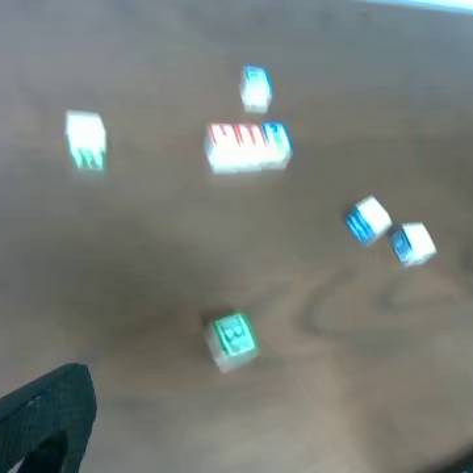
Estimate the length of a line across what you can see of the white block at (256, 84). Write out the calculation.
True span ~ 5.3 cm
Opposite edges: (256, 67), (256, 112)
Apparent span = 112 - 67 = 45 px
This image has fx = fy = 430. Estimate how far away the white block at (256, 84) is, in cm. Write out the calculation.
Distance from the camera = focal length * true span / apparent span = 430 * 5.3 / 45 = 50.6 cm
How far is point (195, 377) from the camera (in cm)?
34.9
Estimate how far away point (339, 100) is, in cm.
60.0
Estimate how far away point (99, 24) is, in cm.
51.9
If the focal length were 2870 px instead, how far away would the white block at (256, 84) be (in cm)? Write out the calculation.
Distance from the camera = focal length * true span / apparent span = 2870 * 5.3 / 45 = 338.0 cm
